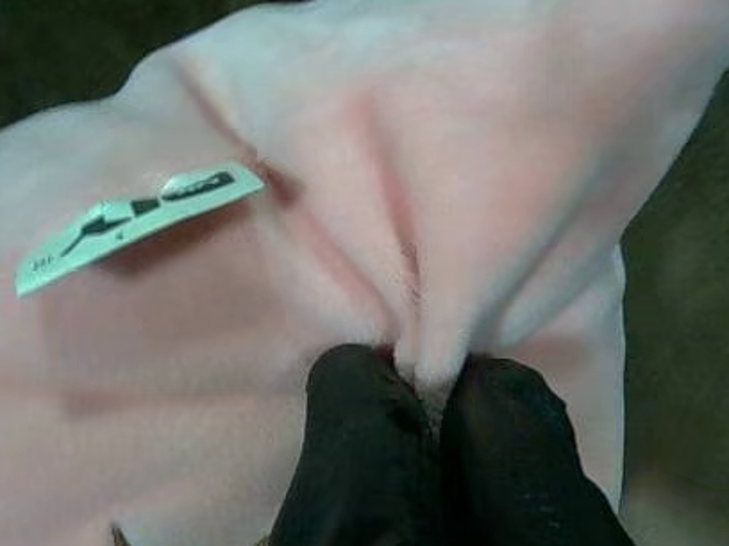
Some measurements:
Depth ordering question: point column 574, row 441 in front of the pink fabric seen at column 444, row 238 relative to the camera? yes
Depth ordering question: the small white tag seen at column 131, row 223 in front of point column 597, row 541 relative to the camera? no
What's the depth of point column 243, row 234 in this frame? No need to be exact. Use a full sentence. The z-distance from the camera to point column 243, row 234 is 11 centimeters.
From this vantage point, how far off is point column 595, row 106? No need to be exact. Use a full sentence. The camera sees point column 595, row 106 at a depth of 10 centimeters.
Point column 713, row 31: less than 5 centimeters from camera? no
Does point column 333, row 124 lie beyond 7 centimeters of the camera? yes
